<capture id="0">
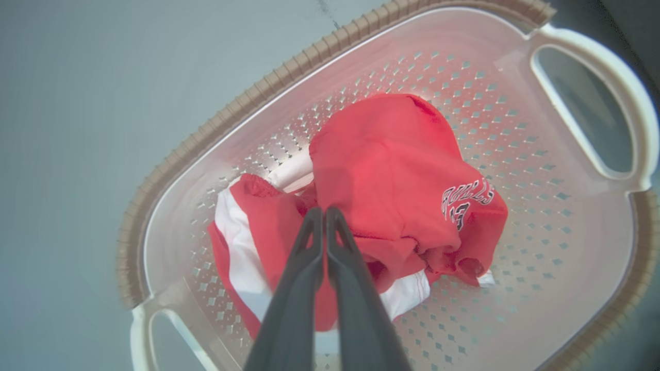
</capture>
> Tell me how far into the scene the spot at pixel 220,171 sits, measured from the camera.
The camera is 16.4 cm from the spot at pixel 220,171.
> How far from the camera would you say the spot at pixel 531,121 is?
16.3 cm.
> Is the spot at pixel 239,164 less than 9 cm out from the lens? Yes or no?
No.
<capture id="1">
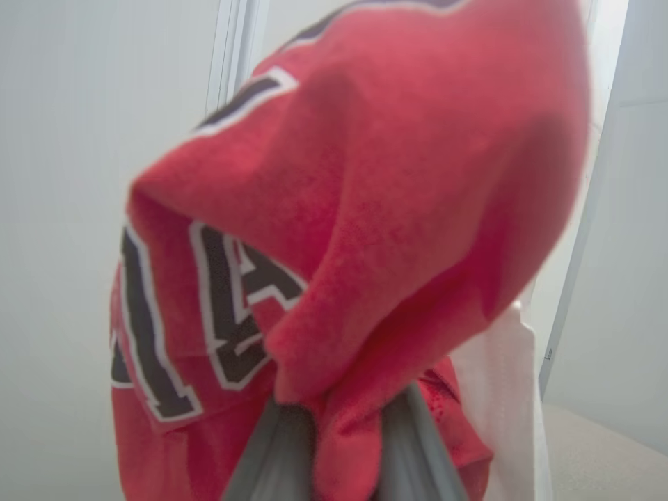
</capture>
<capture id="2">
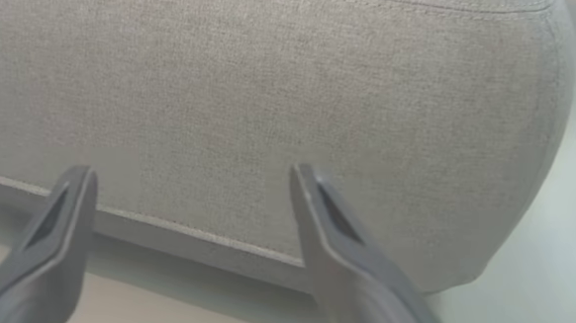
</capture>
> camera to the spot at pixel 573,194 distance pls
The depth is 66.9 cm.
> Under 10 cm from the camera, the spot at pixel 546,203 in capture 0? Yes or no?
No.
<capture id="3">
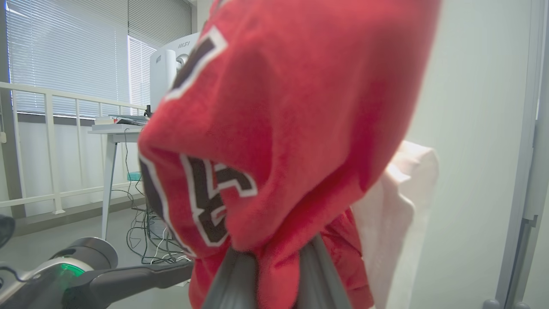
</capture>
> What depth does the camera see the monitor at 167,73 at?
Approximately 122.4 cm.
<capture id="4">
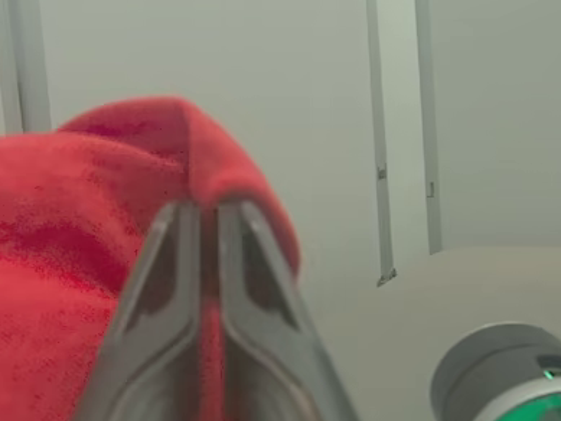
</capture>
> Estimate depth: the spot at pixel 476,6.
About 128.1 cm from the camera.
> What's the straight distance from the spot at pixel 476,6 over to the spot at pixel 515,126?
Around 22.6 cm.
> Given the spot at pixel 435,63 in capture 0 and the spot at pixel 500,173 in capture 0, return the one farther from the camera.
The spot at pixel 500,173 in capture 0 is deeper.
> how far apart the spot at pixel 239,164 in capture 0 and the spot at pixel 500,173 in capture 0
It's about 20.9 cm.
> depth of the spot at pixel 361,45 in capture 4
The depth is 145.1 cm.
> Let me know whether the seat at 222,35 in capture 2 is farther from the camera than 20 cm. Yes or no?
Yes.
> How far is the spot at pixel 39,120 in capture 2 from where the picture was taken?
Roughly 33.9 cm from the viewpoint.
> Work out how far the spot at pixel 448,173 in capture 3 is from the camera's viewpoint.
About 57.8 cm from the camera.
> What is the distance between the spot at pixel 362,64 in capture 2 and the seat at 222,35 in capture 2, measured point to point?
~8.3 cm
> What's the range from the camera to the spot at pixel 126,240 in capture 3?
About 139.3 cm from the camera.
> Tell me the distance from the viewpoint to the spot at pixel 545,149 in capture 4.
Roughly 128.3 cm.
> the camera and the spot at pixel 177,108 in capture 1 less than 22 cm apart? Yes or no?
No.
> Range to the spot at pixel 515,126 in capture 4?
Approximately 129.9 cm.
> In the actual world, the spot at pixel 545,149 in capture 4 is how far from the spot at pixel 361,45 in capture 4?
Close to 41.1 cm.
